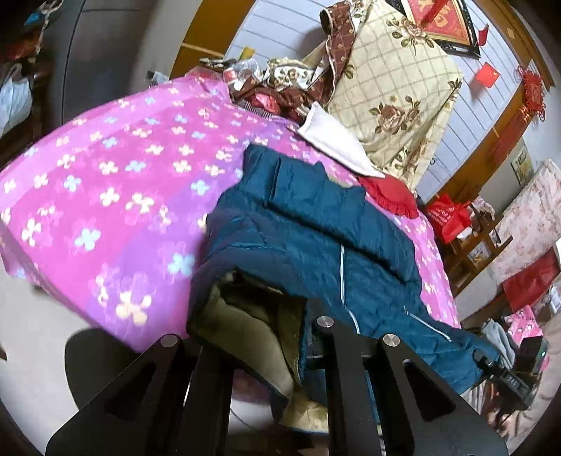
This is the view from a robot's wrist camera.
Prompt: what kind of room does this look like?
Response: a bedroom

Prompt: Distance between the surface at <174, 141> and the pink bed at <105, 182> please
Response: 21.2 cm

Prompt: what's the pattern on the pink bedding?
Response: small flowers

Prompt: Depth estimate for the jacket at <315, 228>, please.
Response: 41.3 cm

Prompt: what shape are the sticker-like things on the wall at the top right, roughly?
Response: rectangular

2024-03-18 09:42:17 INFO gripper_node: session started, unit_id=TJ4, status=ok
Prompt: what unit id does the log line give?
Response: TJ4

